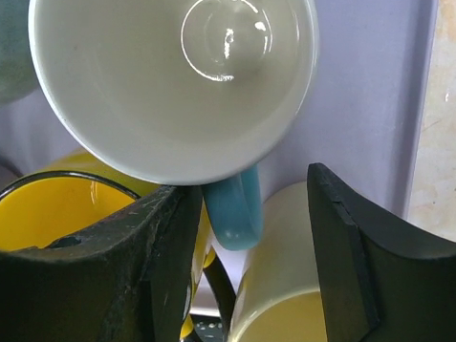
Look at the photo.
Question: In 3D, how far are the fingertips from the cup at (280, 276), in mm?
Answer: About 40 millimetres

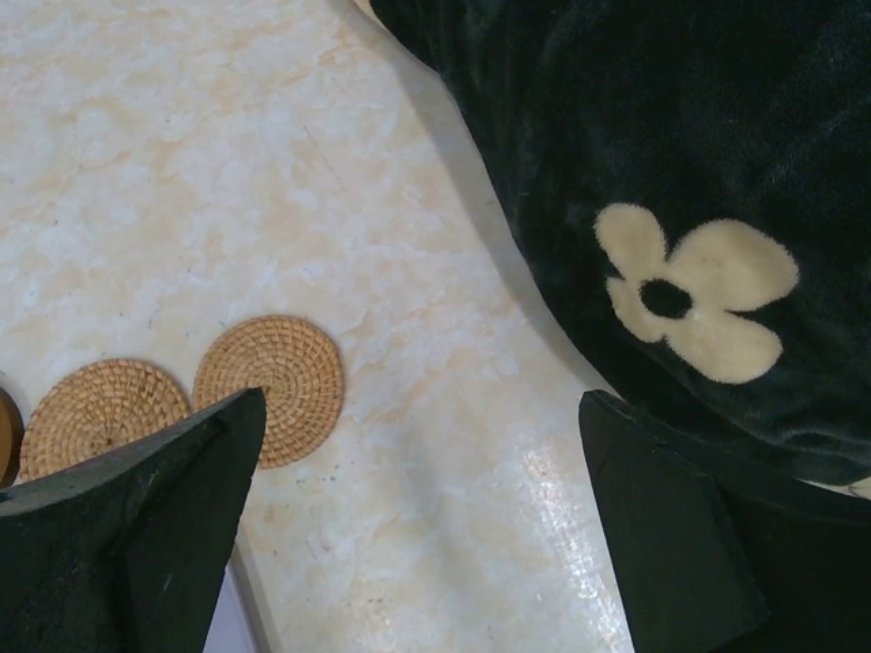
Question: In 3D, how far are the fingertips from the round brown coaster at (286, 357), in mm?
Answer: About 219 millimetres

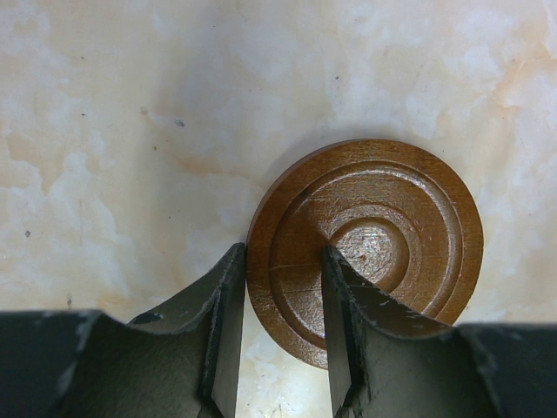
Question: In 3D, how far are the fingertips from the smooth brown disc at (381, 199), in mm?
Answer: About 47 millimetres

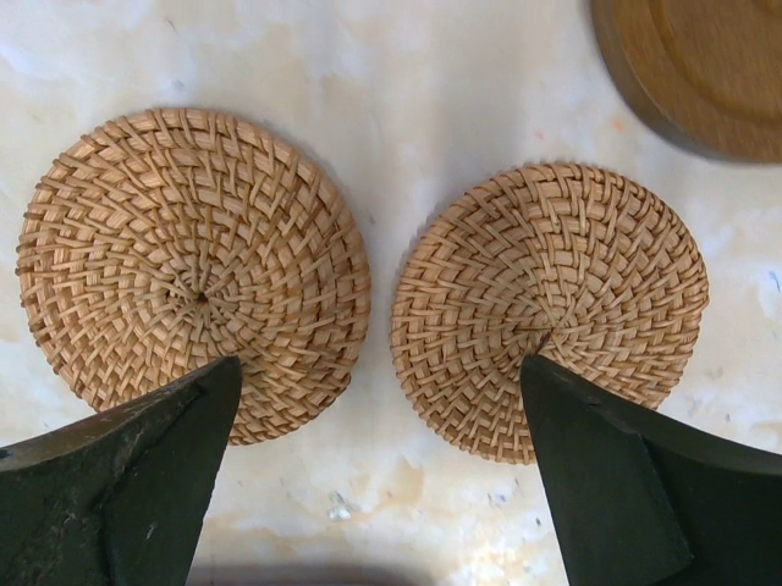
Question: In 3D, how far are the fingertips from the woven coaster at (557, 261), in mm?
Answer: About 62 millimetres

